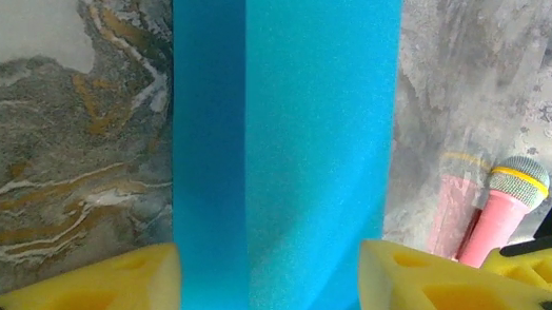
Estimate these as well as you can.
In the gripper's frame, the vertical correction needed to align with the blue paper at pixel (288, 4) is 0.06 m up.
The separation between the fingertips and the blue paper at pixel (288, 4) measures 0.06 m.
